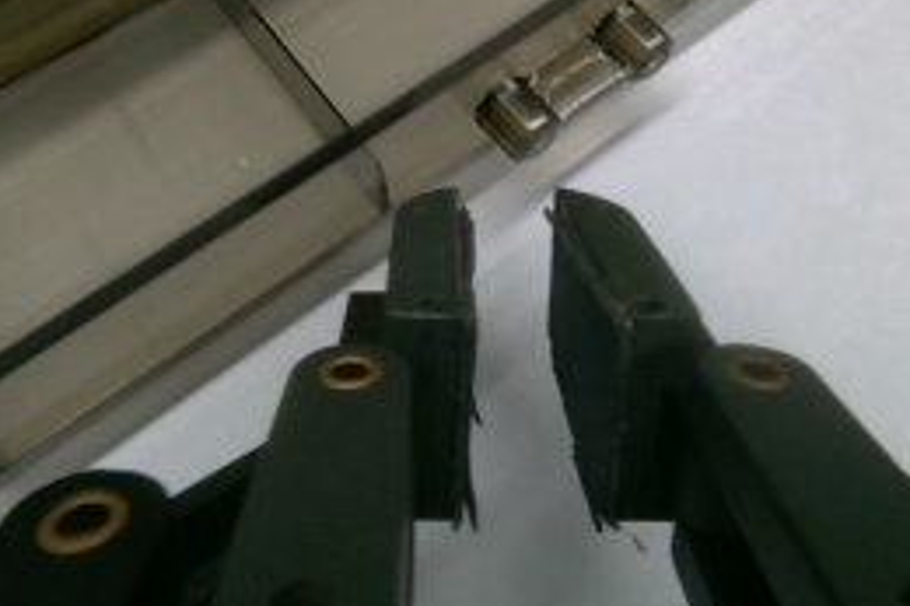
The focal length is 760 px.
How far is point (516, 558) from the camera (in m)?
0.110
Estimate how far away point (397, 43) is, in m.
0.151
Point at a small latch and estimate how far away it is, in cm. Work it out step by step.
Location: (533, 99)
Opposite edges: (493, 136), (657, 22)
Size in the image = sqrt((657 - 493)^2 + (136 - 22)^2) = 200 px
Actual size ≈ 3.4 cm
Distance from the camera = focal length * actual size / size in the image = 760 * 3.4 / 200 = 12.9 cm
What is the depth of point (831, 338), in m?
0.122
